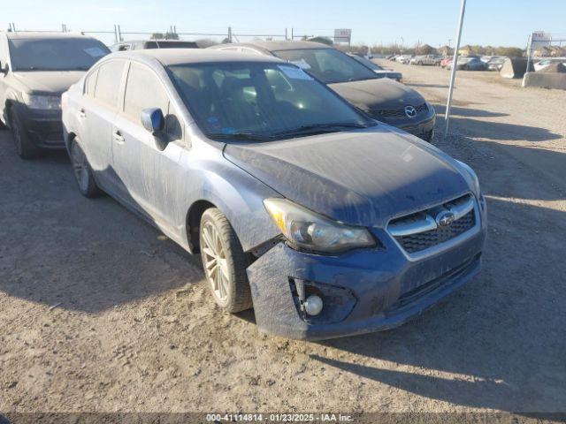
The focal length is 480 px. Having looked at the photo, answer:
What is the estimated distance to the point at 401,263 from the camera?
8.54 ft

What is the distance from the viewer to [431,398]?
2.56 meters

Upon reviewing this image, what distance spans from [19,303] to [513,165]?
6329 mm

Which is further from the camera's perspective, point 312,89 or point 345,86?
point 345,86

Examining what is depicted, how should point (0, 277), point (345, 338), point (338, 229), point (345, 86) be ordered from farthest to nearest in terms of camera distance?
point (345, 86), point (0, 277), point (345, 338), point (338, 229)

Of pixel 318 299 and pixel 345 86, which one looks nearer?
pixel 318 299

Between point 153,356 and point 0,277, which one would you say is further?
point 0,277

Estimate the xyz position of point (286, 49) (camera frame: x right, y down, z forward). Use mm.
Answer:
(50, -2611, 7738)

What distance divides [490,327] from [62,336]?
2.74 m

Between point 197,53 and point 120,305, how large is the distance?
7.56 ft

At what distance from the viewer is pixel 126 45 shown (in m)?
13.4

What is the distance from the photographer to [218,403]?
99.9 inches

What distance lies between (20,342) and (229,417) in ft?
4.95

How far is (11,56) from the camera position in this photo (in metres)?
7.48

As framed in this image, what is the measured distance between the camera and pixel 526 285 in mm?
3598

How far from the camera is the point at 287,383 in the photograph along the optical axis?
2.67 m

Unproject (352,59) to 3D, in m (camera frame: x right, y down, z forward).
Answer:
(1.17, -2.57, 8.14)

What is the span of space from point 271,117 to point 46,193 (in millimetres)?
3399

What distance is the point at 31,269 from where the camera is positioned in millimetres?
3918

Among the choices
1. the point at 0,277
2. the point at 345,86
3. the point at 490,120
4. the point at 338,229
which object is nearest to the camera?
the point at 338,229

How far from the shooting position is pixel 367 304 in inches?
102

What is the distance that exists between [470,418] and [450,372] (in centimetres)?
34

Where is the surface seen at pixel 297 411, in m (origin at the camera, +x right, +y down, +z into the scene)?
(0.07, 1.02, 2.48)
